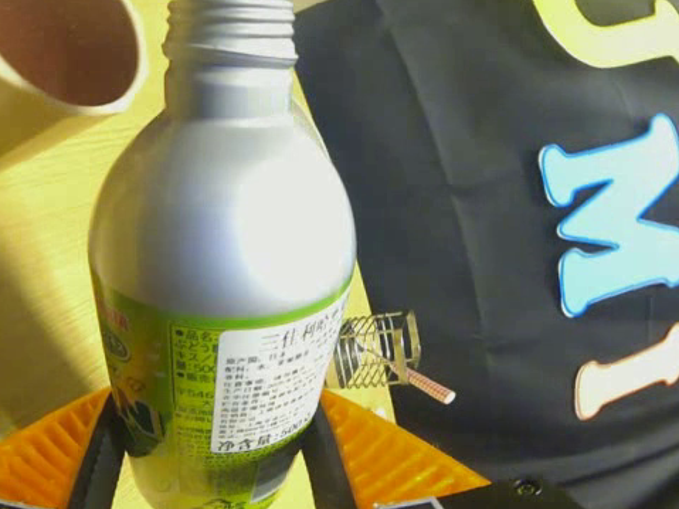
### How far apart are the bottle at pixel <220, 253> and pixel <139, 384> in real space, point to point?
The distance separating the bottle at pixel <220, 253> and pixel <139, 384> is roughly 0.05 meters.

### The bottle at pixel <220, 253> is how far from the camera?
From the lens, the bottle at pixel <220, 253> is about 0.08 meters away.

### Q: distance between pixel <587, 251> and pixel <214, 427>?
As the crow flies, pixel <587, 251> to pixel <214, 427> is 0.78 meters.

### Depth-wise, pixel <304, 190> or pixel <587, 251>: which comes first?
Of pixel <304, 190> and pixel <587, 251>, the one in front from the camera's view is pixel <304, 190>.

